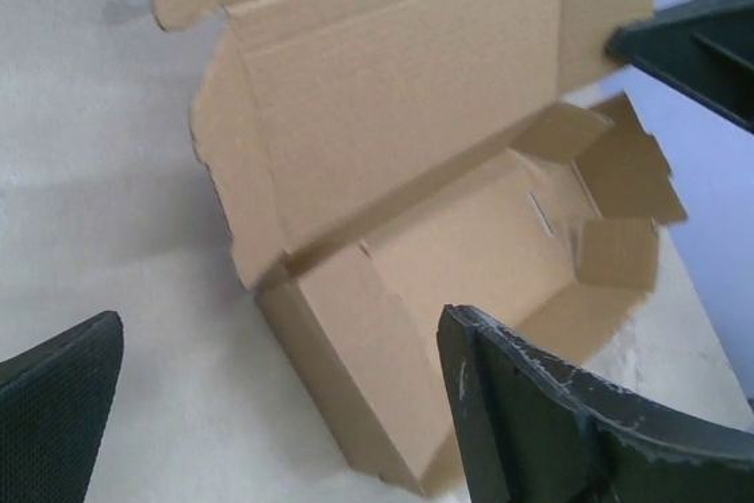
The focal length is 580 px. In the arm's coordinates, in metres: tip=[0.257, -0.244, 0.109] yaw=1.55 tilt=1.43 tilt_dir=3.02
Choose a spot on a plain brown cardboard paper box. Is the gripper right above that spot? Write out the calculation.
Plain brown cardboard paper box: at (372, 95)
Where the gripper would land: (143, 398)
Gap right in the picture ~ 0.036 m
Gap up in the picture ~ 0.098 m
Picture right, in the arm's axes = (cos(yaw), sin(yaw)) = (cos(1.55), sin(1.55)) = (0.021, 1.000)
Picture up, in the arm's axes = (-sin(yaw), cos(yaw)) = (-1.000, 0.021)
Move = gap right * picture right + gap up * picture up = 0.036 * (0.021, 1.000) + 0.098 * (-1.000, 0.021) = (-0.097, 0.038) m
New position = tip + move = (0.257, -0.244) + (-0.097, 0.038) = (0.160, -0.206) m
Length of the move = sqrt((-0.097)**2 + 0.038**2) = 0.104 m
Lined up (within 0.02 m)? 0.104 >= 0.02, so no
